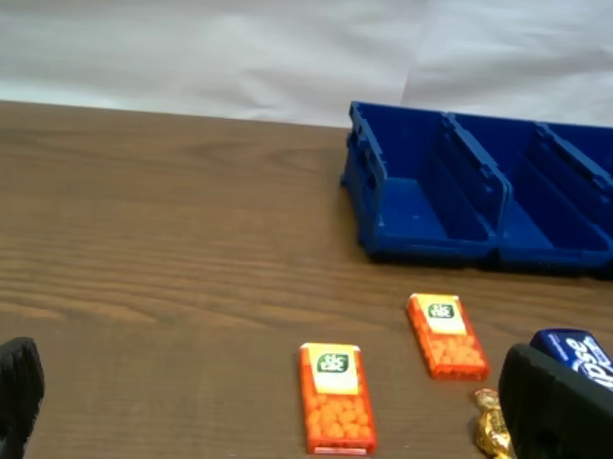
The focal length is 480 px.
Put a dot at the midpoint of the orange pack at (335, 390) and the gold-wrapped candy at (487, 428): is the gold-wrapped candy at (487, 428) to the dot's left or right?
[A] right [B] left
A
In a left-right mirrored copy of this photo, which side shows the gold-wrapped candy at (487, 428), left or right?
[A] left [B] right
A
